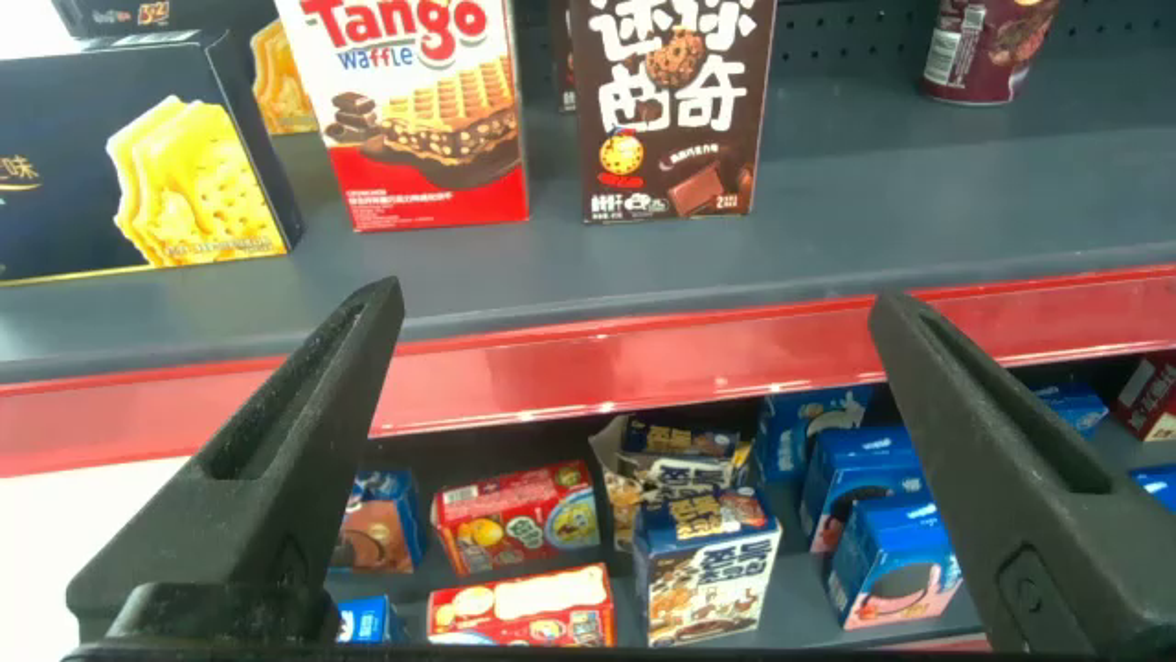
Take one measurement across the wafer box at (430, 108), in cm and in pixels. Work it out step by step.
Physical size: about 9.9 cm
Edges: (316, 117), (519, 102)
Size in pixels = sqrt((519 - 316)^2 + (117 - 102)^2) = 204 px
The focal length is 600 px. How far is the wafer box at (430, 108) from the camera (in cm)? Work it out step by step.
Distance from the camera = focal length * physical size / size in pixels = 600 * 9.9 / 204 = 29.1 cm
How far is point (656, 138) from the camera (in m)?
0.29
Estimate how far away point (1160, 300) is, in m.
0.28
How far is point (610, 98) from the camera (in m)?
0.28
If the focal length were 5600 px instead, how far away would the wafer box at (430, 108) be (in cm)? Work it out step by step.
Distance from the camera = focal length * physical size / size in pixels = 5600 * 9.9 / 204 = 271.8 cm
